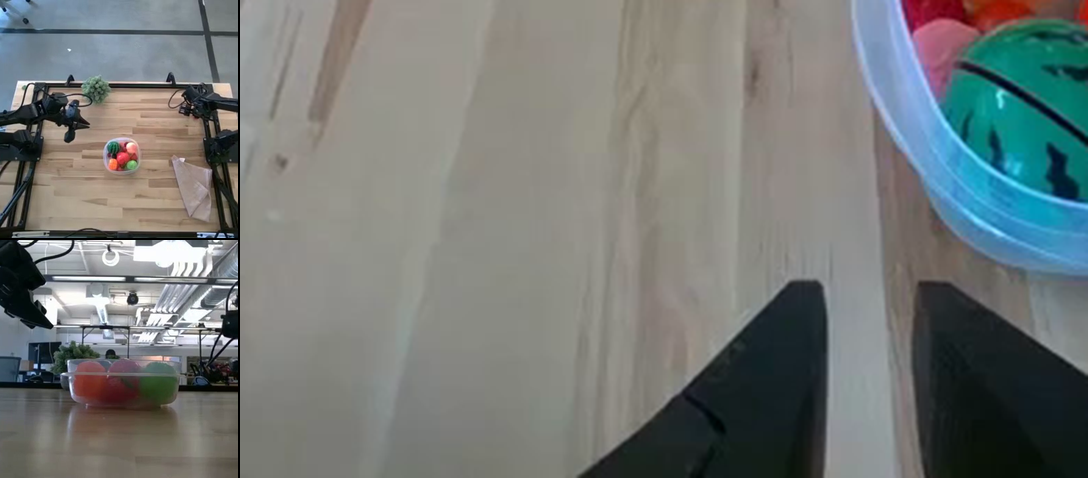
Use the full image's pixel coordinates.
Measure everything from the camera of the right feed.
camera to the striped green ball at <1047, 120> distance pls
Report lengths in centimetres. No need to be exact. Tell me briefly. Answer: Roughly 22 cm.
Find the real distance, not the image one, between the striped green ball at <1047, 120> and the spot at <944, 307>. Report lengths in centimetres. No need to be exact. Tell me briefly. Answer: They're about 15 cm apart.
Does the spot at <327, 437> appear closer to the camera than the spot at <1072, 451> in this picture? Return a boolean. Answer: False
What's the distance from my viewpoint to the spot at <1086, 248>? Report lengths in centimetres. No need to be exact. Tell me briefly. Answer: Looks like 24 cm.
